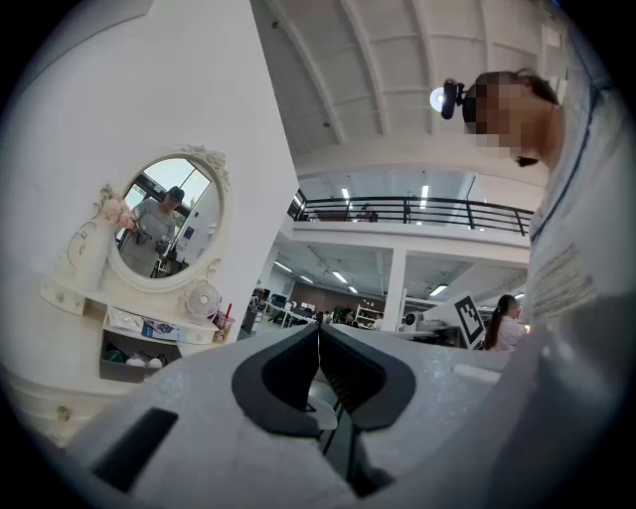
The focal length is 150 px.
The depth of point x=391, y=305 exceeds that of point x=253, y=266 by 1.1 meters.
Comparing point x=289, y=193 with point x=397, y=175, the object at greater depth is point x=397, y=175.
Between point x=321, y=112 and point x=372, y=235, the one that comes first in depth is point x=372, y=235.
The camera sees point x=347, y=236 at a depth of 3.0 meters.
